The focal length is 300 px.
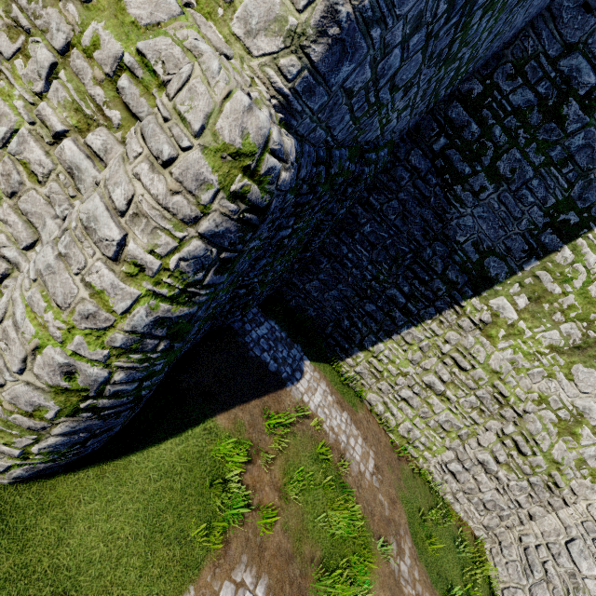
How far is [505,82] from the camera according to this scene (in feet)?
28.8

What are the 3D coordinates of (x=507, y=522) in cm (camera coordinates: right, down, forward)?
(856, 917, 1215)

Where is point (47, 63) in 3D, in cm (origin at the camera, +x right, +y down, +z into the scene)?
(-252, -236, 301)

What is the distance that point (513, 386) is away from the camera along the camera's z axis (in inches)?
434

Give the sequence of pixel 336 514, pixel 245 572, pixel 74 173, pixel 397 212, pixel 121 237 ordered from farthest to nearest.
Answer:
1. pixel 397 212
2. pixel 336 514
3. pixel 245 572
4. pixel 74 173
5. pixel 121 237

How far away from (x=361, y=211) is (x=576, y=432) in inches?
449

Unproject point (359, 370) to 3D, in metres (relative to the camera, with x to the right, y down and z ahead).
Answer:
(2.41, 2.80, 11.58)

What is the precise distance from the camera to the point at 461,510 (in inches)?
481

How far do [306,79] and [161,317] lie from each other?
3.06m

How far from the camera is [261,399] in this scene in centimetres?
752

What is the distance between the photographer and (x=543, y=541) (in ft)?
37.6

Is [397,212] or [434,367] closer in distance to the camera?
[397,212]

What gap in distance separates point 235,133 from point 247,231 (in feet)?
3.26

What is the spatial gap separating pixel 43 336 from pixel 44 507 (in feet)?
9.92

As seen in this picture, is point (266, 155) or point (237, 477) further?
point (237, 477)

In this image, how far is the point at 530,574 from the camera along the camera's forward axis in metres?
10.9

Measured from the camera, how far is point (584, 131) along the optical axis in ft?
28.2

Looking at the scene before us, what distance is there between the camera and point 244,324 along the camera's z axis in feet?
28.9

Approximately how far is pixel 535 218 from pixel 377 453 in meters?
9.29

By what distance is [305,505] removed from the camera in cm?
710

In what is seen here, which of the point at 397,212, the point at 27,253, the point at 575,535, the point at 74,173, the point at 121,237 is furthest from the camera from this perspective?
the point at 575,535

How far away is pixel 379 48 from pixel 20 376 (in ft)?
18.1

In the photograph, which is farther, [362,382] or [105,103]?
[362,382]
